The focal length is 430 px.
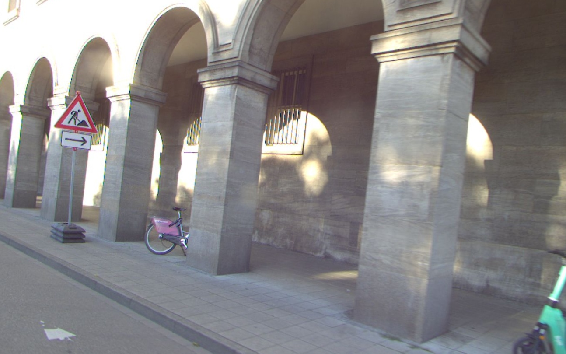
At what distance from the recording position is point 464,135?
5035 mm

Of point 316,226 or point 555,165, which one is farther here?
point 316,226

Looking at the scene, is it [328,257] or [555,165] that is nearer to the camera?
[555,165]

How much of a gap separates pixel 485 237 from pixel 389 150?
359 cm

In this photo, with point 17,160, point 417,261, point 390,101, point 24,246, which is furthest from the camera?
point 17,160

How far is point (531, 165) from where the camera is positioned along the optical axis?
7.09 metres

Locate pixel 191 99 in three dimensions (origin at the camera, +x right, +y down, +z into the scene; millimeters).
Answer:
(-2924, -2394, 14162)

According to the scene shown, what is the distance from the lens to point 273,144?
1136cm

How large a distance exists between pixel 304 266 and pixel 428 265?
4264mm

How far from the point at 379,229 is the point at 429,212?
660mm

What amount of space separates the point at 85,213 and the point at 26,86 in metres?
4.42

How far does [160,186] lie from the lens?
49.3ft

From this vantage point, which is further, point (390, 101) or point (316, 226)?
point (316, 226)

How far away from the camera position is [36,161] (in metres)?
15.1

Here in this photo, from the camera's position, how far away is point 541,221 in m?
6.90

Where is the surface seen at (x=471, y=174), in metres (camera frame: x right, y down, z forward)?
(3.46, -0.05, 7.77)

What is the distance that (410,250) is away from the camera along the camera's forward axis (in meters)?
4.75

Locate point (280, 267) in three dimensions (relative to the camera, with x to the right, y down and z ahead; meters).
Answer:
(-0.05, 1.68, 8.31)

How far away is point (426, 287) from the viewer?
458 cm

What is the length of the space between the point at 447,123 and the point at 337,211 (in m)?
5.31

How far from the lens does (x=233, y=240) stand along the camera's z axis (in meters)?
7.23

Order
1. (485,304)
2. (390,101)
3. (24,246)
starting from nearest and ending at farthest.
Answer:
(390,101), (485,304), (24,246)

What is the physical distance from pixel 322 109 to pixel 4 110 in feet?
45.8
